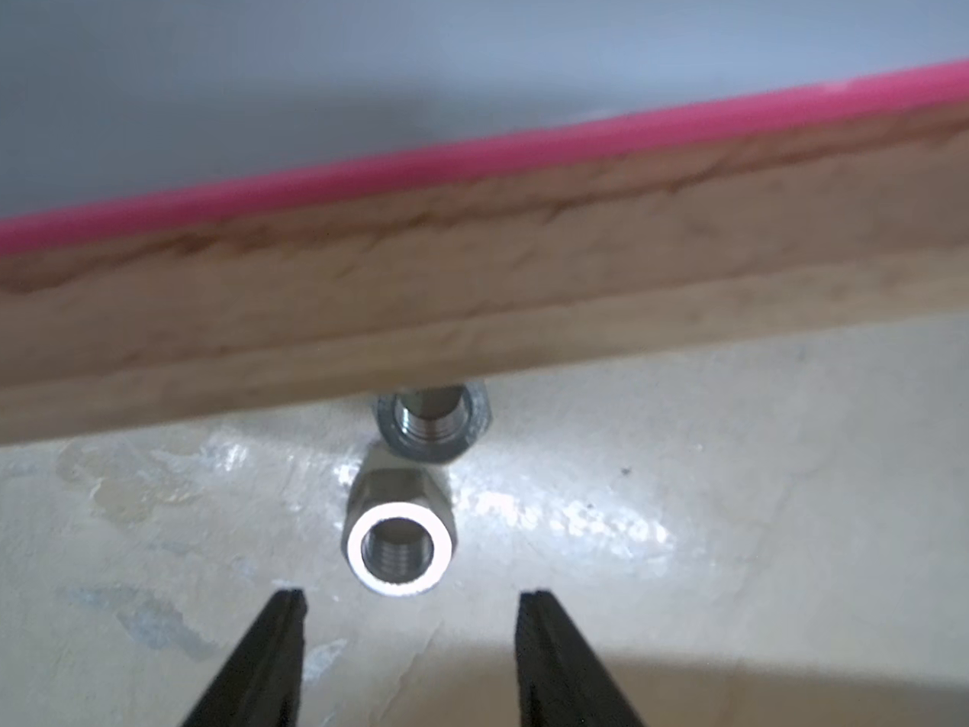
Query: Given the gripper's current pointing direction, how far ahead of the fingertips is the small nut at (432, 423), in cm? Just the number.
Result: 2.9
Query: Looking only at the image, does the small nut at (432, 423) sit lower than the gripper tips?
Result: no
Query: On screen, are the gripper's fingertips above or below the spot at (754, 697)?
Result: above
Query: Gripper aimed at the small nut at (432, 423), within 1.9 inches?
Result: yes
